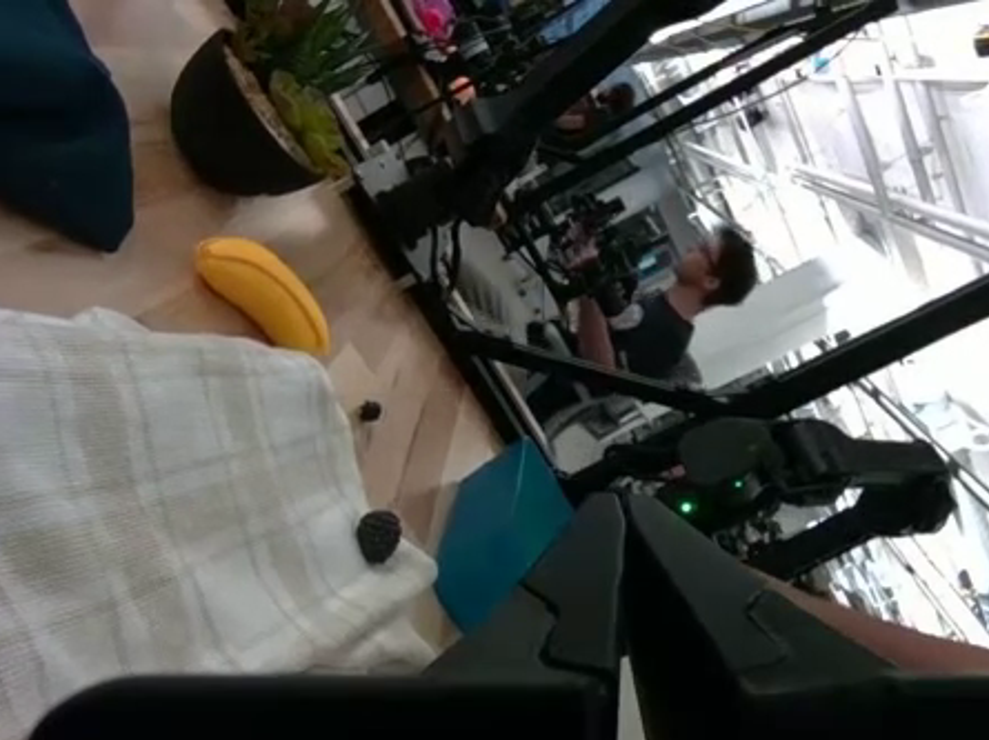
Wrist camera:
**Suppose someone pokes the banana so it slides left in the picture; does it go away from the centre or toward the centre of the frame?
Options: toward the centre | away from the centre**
away from the centre

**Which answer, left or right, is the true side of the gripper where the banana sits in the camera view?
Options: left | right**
left

